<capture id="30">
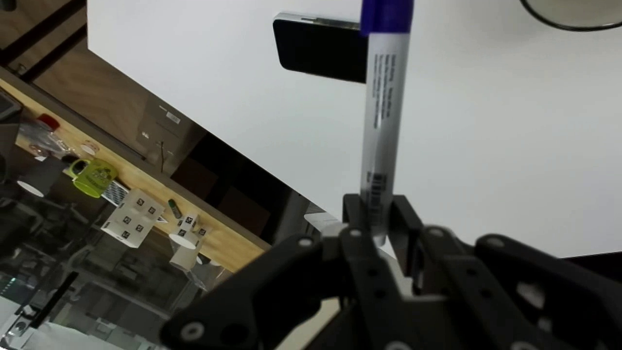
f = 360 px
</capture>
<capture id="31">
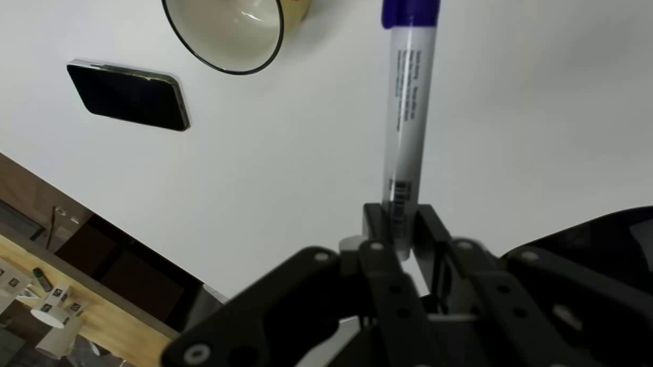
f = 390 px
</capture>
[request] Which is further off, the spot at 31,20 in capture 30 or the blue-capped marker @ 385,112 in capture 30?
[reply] the spot at 31,20 in capture 30
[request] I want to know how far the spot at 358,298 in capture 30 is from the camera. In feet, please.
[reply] 0.3 feet
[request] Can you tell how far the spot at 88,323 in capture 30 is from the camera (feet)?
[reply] 12.6 feet
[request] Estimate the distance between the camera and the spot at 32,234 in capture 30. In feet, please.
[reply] 13.0 feet
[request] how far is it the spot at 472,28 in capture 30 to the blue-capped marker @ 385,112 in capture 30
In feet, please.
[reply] 0.9 feet
